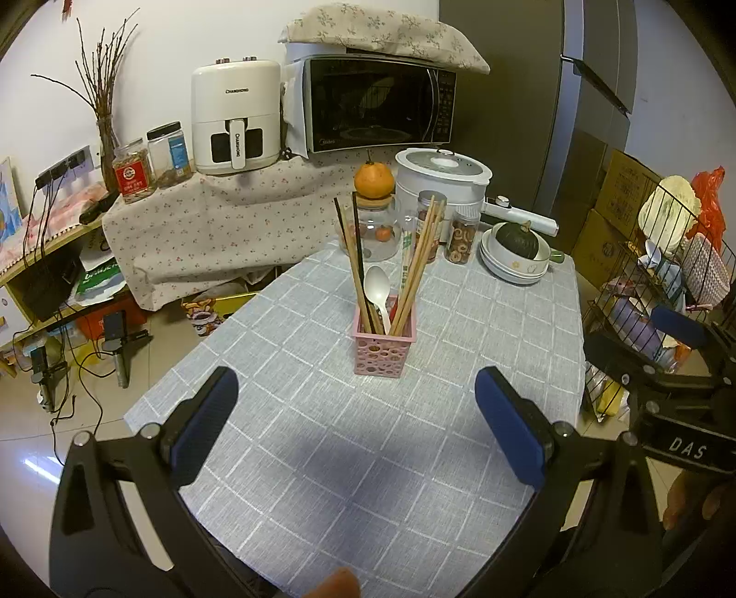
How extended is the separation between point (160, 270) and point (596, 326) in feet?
3.867

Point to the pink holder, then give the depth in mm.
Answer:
(384, 346), 343 mm

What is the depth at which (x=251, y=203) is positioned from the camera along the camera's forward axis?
66.7 cm

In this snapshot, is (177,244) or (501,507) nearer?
(501,507)

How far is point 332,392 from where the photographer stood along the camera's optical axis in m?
0.374

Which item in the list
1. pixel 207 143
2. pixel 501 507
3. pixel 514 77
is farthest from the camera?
pixel 514 77

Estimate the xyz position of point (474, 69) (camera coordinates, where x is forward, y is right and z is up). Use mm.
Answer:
(568, 338, 630)

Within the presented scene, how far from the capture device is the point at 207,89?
1.506 ft

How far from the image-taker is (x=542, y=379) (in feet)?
1.238

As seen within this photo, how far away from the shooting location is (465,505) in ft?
0.816

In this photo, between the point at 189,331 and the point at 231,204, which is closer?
the point at 231,204

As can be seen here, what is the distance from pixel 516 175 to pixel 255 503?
1031mm

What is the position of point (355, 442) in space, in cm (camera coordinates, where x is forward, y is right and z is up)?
(32.1, 0.0, -19.2)

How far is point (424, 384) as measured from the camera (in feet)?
1.262

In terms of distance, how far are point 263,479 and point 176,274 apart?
0.578 meters

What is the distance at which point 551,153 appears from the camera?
2.003 feet

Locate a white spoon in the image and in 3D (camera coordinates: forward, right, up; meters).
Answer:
[378, 288], at (0.366, 0.030, 0.003)

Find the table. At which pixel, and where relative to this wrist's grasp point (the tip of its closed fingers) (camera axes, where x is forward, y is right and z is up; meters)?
[483,322], offset (0.340, 0.230, -0.023)

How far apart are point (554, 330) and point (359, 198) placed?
472mm

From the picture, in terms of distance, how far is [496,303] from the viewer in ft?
1.657
